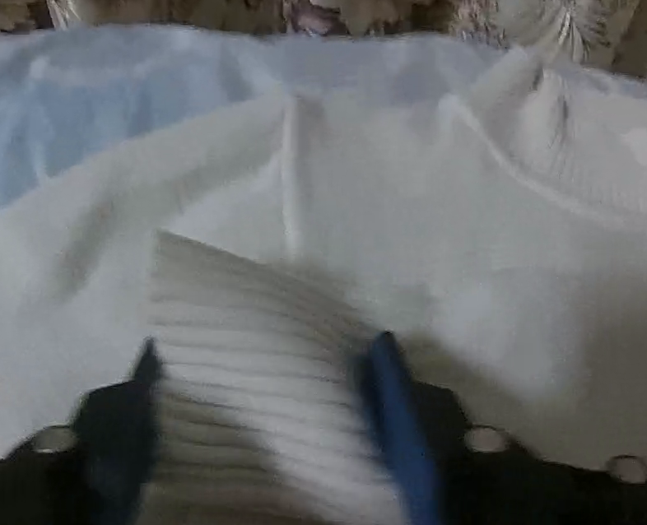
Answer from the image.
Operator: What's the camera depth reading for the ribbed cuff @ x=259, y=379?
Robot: 4.2 inches
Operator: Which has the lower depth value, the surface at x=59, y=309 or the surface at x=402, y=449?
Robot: the surface at x=402, y=449
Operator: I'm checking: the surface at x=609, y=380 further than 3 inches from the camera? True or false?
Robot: true
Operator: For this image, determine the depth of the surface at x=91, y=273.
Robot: 5.5 inches
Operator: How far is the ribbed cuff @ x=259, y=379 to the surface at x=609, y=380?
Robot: 4.1 inches
